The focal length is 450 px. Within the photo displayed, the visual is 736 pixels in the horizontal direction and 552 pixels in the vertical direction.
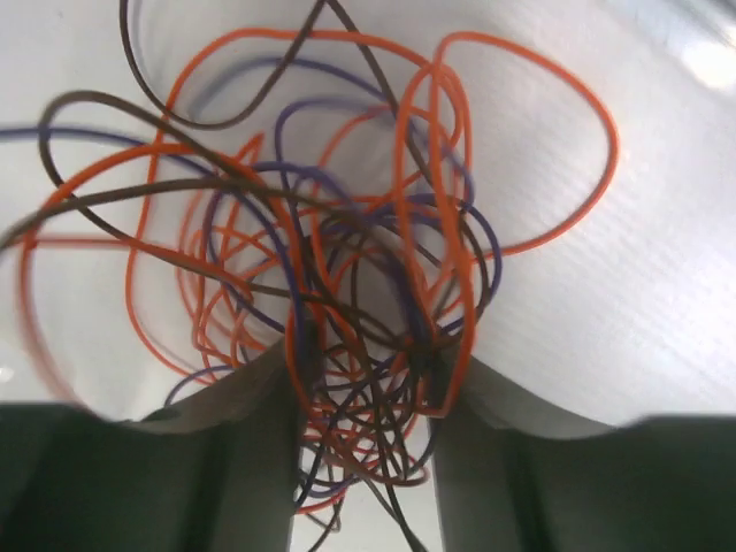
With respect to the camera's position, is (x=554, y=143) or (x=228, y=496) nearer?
(x=228, y=496)

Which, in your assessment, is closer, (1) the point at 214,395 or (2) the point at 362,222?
(1) the point at 214,395

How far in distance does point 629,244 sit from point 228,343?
0.151m

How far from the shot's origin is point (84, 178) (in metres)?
0.173

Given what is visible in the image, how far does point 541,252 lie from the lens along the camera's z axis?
0.536 ft

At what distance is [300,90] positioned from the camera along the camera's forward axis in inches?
6.14

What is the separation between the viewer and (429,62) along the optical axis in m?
0.146

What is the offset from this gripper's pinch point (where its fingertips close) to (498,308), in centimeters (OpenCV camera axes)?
(4.8, -0.6, 2.2)

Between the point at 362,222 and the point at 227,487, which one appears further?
the point at 362,222

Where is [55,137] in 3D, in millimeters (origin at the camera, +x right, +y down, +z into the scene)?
(-120, -53, 170)

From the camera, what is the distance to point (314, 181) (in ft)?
0.496

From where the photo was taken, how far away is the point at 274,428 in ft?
0.338

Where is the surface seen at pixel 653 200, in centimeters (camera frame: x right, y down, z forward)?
(9.2, -2.6, 15.1)

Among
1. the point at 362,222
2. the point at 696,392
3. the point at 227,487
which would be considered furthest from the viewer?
the point at 696,392

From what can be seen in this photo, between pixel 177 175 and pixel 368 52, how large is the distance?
0.254 ft

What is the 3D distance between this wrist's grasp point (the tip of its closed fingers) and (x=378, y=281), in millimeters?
17

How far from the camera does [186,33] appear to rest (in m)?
0.154

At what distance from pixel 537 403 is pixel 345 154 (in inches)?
4.05

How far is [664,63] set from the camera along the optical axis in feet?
0.442

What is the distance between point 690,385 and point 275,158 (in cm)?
17.5

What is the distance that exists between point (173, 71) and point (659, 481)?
17.7 centimetres

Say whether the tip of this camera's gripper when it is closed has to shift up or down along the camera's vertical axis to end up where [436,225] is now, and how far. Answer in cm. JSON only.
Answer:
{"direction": "up", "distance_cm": 3.5}

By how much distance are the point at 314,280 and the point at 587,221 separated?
3.75 inches

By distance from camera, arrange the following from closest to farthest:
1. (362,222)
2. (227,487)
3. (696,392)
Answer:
1. (227,487)
2. (362,222)
3. (696,392)

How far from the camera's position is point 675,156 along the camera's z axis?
0.476ft

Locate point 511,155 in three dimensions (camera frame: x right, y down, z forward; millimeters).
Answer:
(46, -42, 156)

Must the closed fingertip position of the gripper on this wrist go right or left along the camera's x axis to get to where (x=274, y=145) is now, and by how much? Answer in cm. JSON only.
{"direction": "left", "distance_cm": 3.3}
